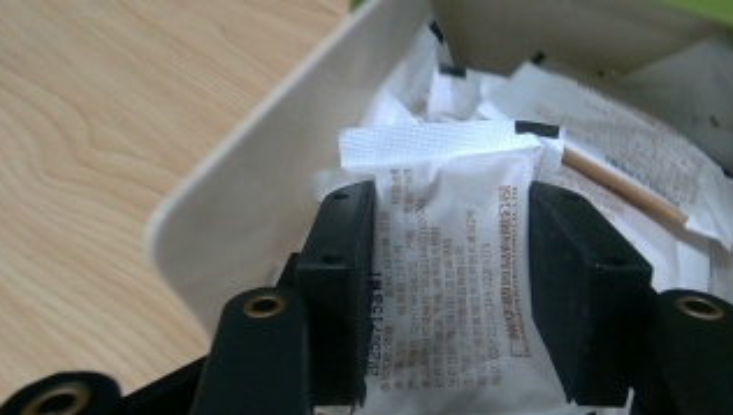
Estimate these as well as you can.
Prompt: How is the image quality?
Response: Dim, grainy and slightly blurry

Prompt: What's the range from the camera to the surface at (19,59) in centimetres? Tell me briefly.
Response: I'd say 33.3 centimeters.

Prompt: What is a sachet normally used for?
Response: It is used to hold a small portion of a product.

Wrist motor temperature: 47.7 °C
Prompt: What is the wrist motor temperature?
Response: The wrist motor temperature is 47.7 °C.

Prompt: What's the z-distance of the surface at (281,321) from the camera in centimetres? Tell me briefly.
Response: 6.6 centimeters from the camera.

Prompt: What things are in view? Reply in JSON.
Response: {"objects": ["black gripper", "printed white sachets", "open box", "wood-grain surface"]}

